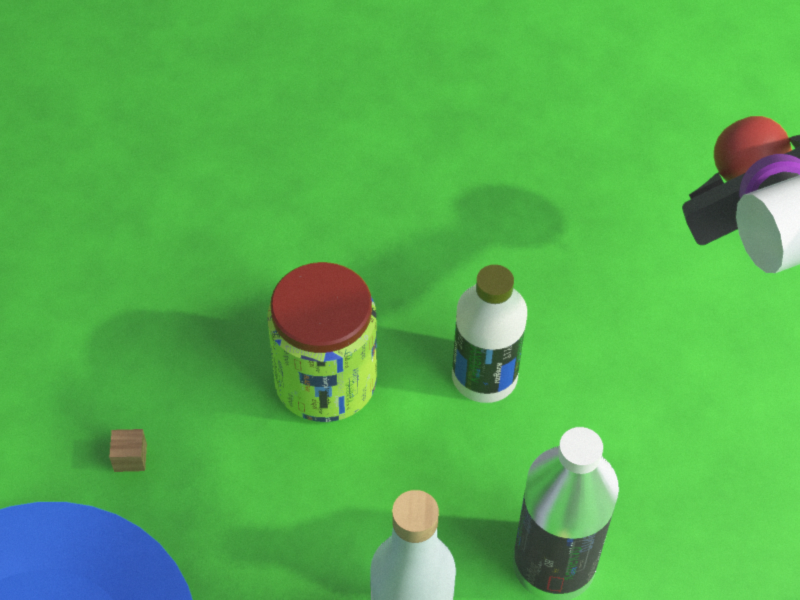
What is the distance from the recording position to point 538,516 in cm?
107.2

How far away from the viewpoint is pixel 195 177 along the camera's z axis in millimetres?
1413

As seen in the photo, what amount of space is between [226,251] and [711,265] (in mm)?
450

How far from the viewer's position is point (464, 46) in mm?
1515

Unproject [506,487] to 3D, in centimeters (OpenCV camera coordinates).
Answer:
(8.9, 15.7, 122.8)

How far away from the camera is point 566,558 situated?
110.4 centimetres

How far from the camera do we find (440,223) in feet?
4.543

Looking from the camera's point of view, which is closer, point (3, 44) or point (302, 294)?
point (302, 294)

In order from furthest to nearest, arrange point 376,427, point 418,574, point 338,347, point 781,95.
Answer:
point 781,95, point 376,427, point 338,347, point 418,574

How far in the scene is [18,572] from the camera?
117.5 cm

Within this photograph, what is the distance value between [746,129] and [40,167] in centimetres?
66.8

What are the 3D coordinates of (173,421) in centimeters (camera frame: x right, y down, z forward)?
(-19.4, 10.4, 126.0)

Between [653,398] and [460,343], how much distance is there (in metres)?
0.186

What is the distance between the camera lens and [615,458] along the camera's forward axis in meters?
1.244

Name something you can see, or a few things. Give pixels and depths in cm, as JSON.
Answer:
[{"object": "bottle", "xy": [565, 517], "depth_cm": 105.6}, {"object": "jar", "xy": [323, 341], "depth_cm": 116.2}]

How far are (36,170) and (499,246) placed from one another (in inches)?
17.78

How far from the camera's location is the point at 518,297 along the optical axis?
3.934 feet

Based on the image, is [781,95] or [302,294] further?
[781,95]
